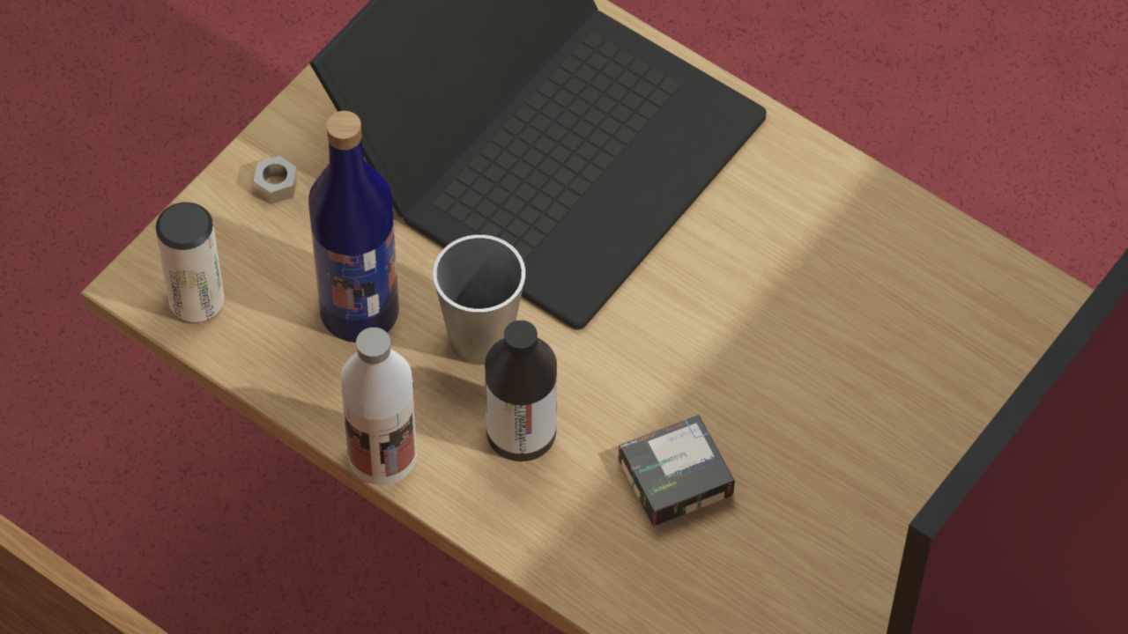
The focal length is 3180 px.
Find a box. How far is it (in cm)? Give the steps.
Position in the image: (676, 470)
Endpoints: (633, 487), (719, 453)
Span in the image = √((719 − 633)² + (487 − 453)²) = 92 px
Actual span ≈ 8.7 cm
Distance = focal length × actual span / span in the image = 3180 × 8.7 / 92 = 300.7 cm
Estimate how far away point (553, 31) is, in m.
3.192
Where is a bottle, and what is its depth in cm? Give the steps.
Position in the image: (521, 394)
Endpoints: (486, 390), (556, 390)
Span in the image = 556 − 486 = 70 px
Actual span ≈ 6.4 cm
Distance = focal length × actual span / span in the image = 3180 × 6.4 / 70 = 290.7 cm
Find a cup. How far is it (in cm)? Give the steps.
Position in the image: (478, 292)
Endpoints: (469, 236), (496, 341)
Span in the image = √((496 − 469)² + (341 − 236)²) = 108 px
Actual span ≈ 10.1 cm
Distance = focal length × actual span / span in the image = 3180 × 10.1 / 108 = 297.4 cm
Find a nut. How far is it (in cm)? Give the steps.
Position in the image: (274, 170)
Endpoints: (254, 175), (295, 184)
Span in the image = √((295 − 254)² + (184 − 175)²) = 42 px
Actual span ≈ 4.2 cm
Distance = focal length × actual span / span in the image = 3180 × 4.2 / 42 = 318.0 cm
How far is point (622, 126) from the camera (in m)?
3.152
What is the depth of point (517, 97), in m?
3.171
